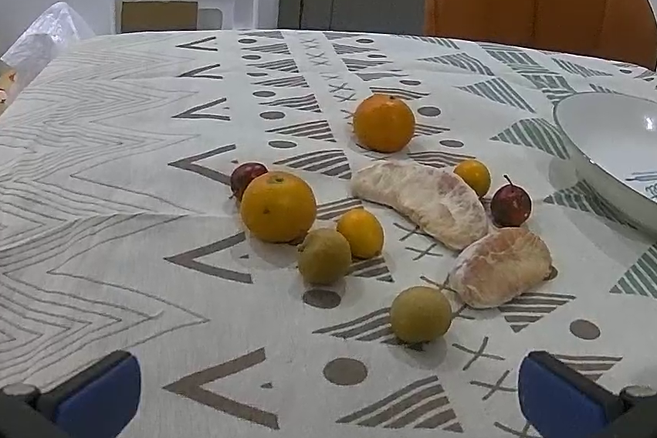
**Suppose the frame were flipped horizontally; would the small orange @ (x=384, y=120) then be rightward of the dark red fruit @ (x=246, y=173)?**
no

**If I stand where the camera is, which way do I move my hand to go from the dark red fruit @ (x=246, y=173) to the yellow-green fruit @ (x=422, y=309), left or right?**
right

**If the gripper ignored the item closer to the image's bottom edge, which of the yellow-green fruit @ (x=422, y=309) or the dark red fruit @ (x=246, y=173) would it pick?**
the dark red fruit

